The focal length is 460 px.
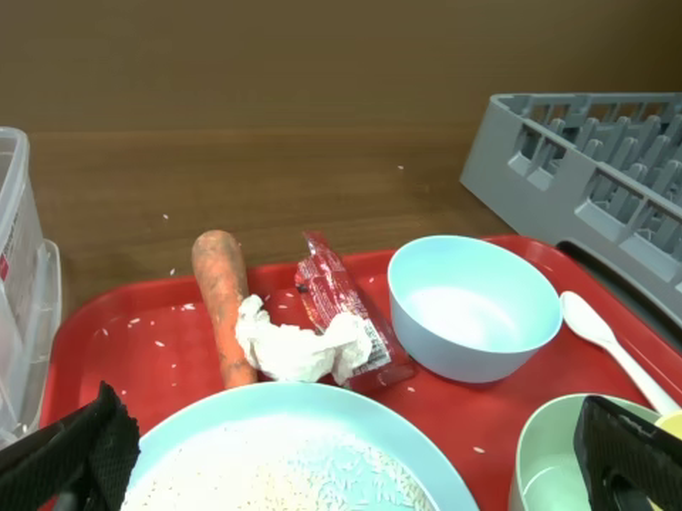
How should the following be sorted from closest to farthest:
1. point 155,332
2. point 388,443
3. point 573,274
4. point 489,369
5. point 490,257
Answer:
point 388,443 < point 489,369 < point 155,332 < point 490,257 < point 573,274

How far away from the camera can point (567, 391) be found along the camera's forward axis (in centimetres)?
30.4

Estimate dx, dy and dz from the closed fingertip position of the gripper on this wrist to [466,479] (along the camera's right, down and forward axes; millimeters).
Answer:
(67, 89, 154)

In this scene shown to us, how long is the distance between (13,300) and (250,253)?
0.616 ft

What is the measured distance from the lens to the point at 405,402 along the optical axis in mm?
285

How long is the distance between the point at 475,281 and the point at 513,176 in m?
0.16

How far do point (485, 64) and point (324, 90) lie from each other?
243mm

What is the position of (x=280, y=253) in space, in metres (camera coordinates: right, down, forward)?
(-0.052, -0.002, 0.400)

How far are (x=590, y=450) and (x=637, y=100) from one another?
645 millimetres

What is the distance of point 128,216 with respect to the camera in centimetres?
41.9

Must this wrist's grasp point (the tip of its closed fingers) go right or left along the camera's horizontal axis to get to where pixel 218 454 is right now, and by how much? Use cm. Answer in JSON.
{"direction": "left", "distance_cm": 6.6}

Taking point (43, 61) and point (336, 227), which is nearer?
point (336, 227)

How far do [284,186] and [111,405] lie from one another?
0.42 m

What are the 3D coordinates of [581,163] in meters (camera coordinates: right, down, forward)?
(0.209, -0.080, 0.391)

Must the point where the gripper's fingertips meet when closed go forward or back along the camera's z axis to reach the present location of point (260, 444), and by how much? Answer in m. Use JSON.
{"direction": "forward", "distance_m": 0.152}

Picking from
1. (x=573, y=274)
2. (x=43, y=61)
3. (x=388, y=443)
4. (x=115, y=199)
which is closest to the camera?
(x=388, y=443)

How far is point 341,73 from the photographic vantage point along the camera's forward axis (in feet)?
1.96

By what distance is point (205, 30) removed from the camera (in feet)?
1.70

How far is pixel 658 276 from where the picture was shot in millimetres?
339

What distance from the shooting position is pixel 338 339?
10.35 inches

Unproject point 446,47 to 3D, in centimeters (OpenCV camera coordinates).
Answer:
(14.5, -28.4, 62.2)

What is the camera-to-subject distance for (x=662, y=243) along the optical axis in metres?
0.34

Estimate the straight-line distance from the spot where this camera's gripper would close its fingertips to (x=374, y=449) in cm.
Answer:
17.1

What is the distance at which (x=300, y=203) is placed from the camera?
46.9 cm

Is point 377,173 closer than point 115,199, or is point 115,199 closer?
point 115,199

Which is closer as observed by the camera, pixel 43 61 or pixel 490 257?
pixel 490 257

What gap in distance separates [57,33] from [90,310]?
33.8cm
